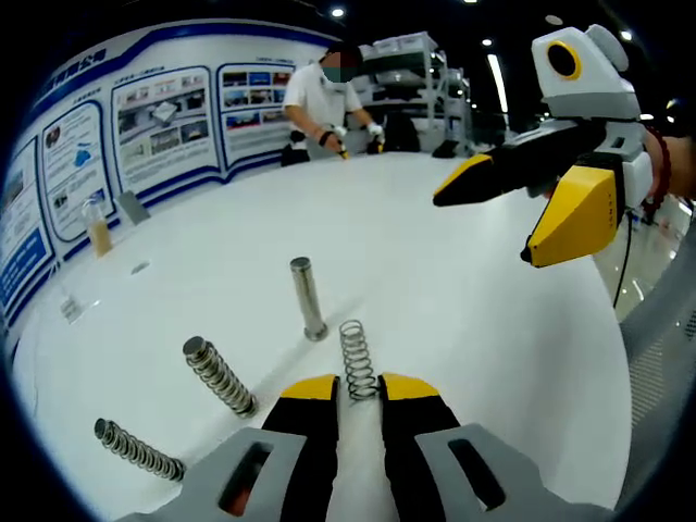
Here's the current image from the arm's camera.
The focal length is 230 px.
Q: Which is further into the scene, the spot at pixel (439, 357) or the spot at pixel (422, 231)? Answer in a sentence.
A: As for the spot at pixel (439, 357) and the spot at pixel (422, 231), the farther away is the spot at pixel (422, 231).
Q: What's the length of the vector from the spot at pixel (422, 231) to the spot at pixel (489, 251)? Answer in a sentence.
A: The segment joining the spot at pixel (422, 231) and the spot at pixel (489, 251) has a length of 9.2 cm.
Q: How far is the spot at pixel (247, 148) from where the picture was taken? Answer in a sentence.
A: The scene depth at the spot at pixel (247, 148) is 187.3 cm.
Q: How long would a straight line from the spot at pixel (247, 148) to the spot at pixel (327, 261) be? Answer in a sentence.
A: The distance separating the spot at pixel (247, 148) and the spot at pixel (327, 261) is roughly 224.2 cm.
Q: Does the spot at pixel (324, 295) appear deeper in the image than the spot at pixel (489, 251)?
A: No.
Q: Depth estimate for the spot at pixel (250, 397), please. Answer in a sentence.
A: The range from the camera to the spot at pixel (250, 397) is 10.7 cm.
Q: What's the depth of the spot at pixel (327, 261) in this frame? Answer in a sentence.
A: In camera coordinates, the spot at pixel (327, 261) has a depth of 23.9 cm.
